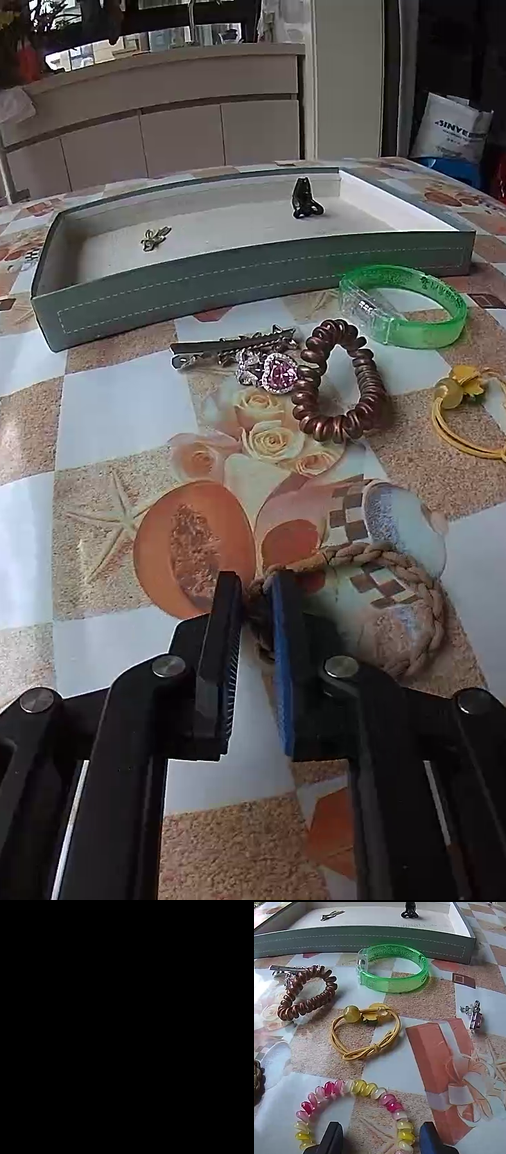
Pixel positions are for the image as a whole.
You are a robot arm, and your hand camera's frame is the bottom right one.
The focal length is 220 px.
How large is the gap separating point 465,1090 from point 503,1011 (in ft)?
0.335

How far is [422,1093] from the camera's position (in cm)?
13.5

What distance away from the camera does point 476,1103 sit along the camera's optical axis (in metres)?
0.129

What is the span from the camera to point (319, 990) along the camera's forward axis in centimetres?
20.7

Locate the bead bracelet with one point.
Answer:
(350, 1091)

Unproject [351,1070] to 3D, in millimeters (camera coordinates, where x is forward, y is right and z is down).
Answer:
(146, -19, 28)

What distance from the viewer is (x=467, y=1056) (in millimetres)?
155

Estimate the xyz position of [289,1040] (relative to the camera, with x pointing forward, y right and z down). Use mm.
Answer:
(166, -72, 8)

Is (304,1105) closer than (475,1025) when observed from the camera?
Yes

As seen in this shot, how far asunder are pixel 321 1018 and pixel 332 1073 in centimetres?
5.6

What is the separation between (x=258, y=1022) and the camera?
0.595ft

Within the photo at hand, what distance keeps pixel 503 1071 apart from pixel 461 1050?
0.037 metres

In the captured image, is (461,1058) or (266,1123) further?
(461,1058)

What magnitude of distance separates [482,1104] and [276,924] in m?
0.375

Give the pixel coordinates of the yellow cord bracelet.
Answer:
(364, 1031)

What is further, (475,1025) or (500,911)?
(500,911)

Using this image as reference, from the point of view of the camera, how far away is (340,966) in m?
0.235

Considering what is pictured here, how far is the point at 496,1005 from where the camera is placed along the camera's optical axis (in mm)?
196

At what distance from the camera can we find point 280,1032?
0.565ft
